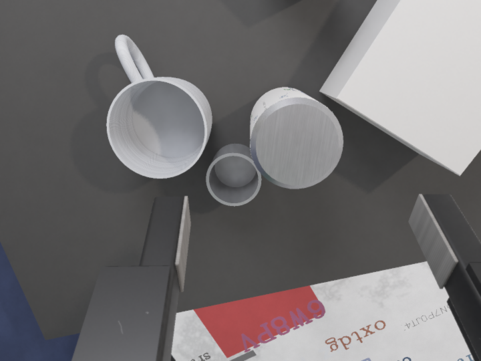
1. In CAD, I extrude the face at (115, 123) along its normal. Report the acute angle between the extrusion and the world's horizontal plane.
0°
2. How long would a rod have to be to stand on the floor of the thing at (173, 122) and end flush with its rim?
6.4 centimeters
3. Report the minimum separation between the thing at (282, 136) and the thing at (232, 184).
0.9 centimeters
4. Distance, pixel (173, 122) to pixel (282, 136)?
15.1 centimeters
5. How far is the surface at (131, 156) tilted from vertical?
1°
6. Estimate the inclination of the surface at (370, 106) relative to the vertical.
90°
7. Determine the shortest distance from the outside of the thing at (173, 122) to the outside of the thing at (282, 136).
3.6 centimeters
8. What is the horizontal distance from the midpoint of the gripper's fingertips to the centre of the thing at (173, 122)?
10.0 centimeters
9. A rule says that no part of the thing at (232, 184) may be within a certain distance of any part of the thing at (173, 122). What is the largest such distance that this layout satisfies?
1.3 centimeters
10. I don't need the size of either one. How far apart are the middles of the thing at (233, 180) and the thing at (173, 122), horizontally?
8.0 centimeters
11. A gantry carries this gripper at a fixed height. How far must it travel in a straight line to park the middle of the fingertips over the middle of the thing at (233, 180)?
5.7 centimeters
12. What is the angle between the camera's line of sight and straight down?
17°
